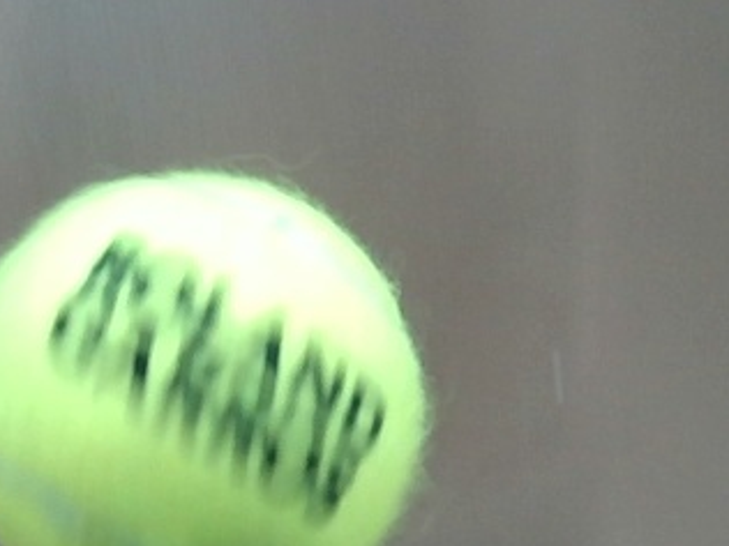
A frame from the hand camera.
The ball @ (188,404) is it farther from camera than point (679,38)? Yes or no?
no
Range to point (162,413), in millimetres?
115 mm.
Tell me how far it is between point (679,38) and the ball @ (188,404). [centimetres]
Roughly 12.4 cm in a straight line.
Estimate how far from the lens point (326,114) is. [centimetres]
It's 16.9 cm away.
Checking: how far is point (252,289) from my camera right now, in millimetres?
Its depth is about 120 mm.
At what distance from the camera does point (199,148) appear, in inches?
It's 6.5 in away.
